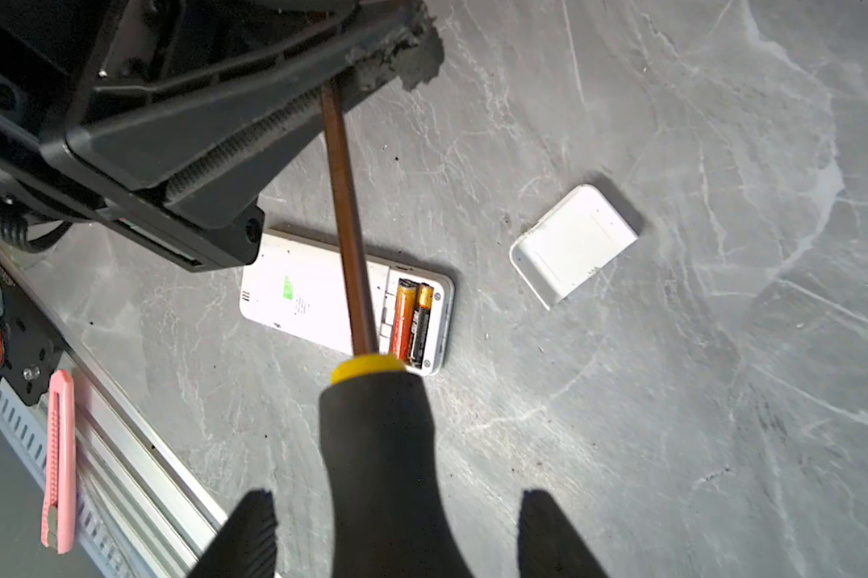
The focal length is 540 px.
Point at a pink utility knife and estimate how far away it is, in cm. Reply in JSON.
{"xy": [60, 507], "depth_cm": 44.2}
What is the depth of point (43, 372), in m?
0.462
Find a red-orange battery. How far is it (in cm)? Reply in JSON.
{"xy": [404, 285], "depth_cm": 30.4}
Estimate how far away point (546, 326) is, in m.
0.289
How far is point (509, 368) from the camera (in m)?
0.298
